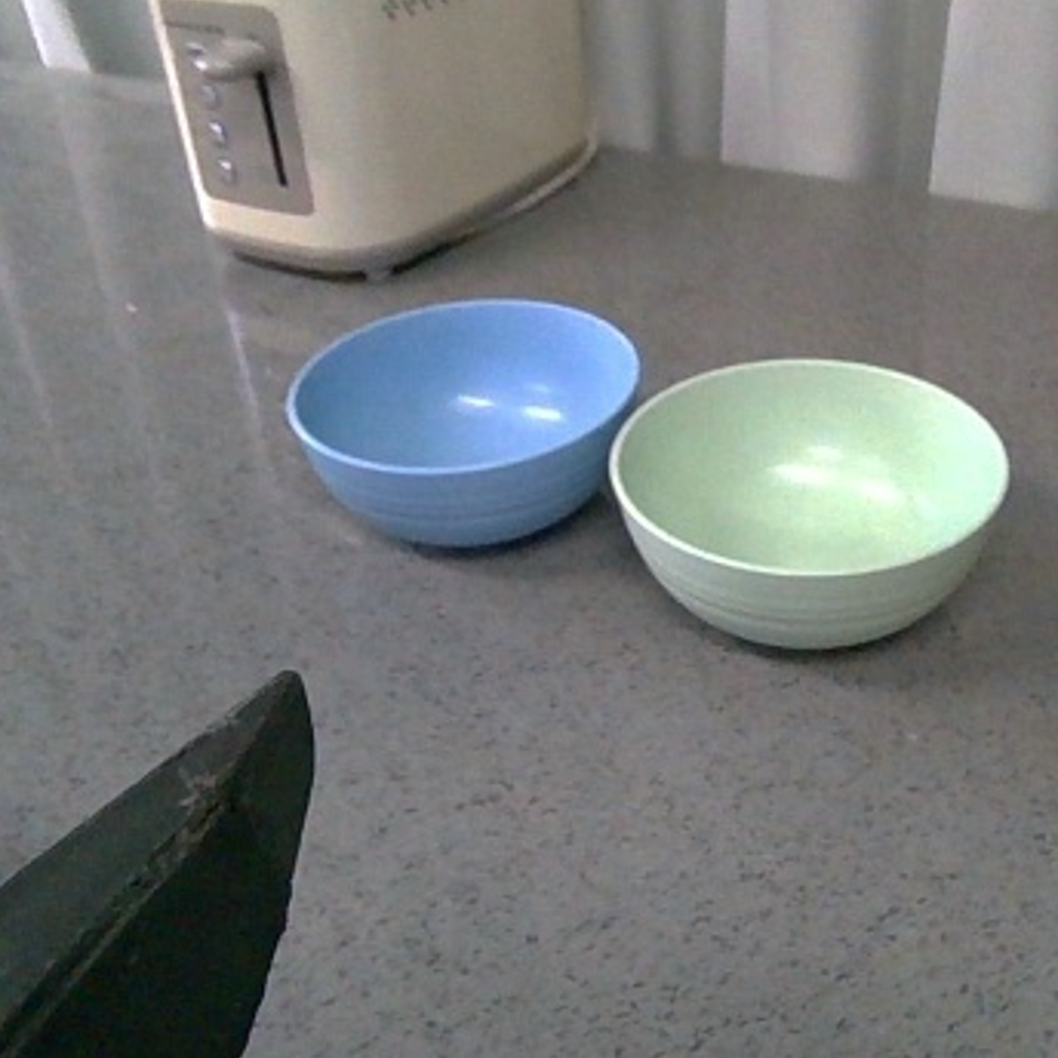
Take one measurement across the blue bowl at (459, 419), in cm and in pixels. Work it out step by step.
Real span: about 12.5 cm
Edge pixels: (290, 422), (619, 422)
Span in the image = 619 - 290 = 329 px
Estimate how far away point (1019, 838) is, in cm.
35.1
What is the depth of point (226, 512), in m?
0.502
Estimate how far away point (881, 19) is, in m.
0.772
